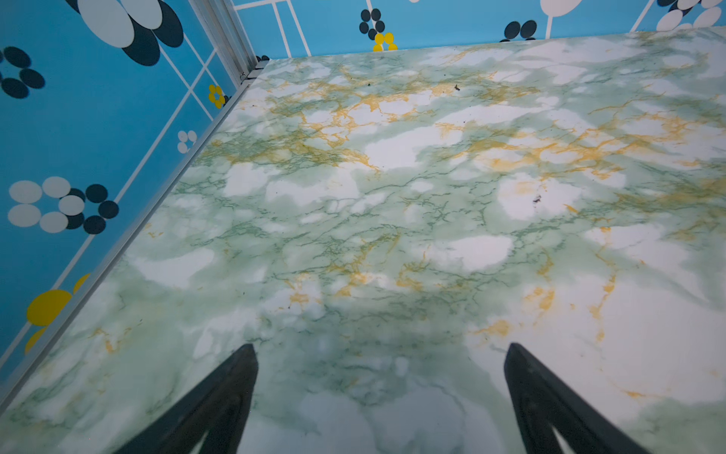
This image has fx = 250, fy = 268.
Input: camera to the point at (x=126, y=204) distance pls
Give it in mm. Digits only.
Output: 280
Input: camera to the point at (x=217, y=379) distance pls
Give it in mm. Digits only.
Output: 74
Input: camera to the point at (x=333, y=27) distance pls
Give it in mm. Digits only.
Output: 386
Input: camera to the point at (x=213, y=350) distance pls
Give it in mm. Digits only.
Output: 153
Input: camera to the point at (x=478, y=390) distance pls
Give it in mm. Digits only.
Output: 127
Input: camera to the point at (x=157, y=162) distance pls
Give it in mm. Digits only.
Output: 311
